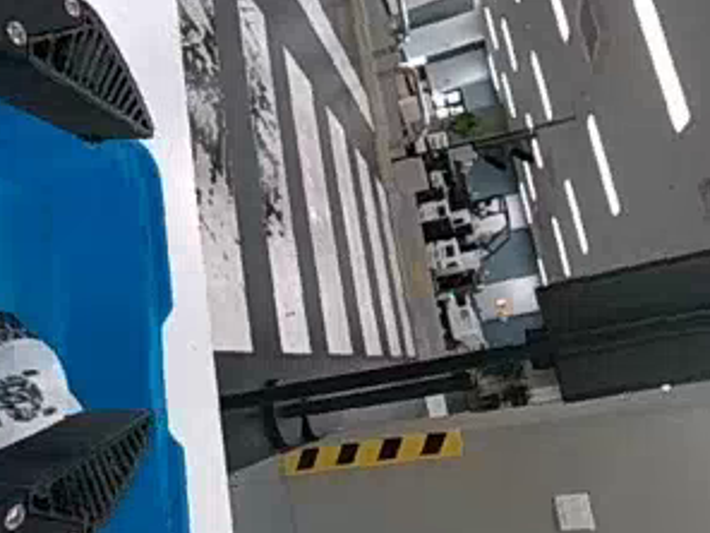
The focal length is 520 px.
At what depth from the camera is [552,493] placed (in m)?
2.022

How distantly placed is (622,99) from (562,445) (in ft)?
13.916

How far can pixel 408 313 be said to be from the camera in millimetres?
6670

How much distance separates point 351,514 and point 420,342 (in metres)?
4.871

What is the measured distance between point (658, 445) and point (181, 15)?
2.641 metres

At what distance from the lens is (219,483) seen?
478mm

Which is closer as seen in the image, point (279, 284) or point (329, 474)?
point (329, 474)

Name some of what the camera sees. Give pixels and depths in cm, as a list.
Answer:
- white label [3,392]: 23.0 cm

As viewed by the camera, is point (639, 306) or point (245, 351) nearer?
point (639, 306)

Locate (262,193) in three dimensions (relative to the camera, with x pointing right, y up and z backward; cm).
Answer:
(-50.0, 39.3, -279.2)

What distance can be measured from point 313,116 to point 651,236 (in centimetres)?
356.5

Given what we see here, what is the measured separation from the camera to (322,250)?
143.09 inches

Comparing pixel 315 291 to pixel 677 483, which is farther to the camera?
pixel 315 291

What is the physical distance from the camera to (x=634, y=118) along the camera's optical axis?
4.961m

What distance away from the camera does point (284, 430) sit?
2.366 metres

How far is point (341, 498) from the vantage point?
2250 millimetres

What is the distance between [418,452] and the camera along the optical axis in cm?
220.1

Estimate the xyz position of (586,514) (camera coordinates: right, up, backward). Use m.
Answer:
(0.873, -0.941, -1.976)
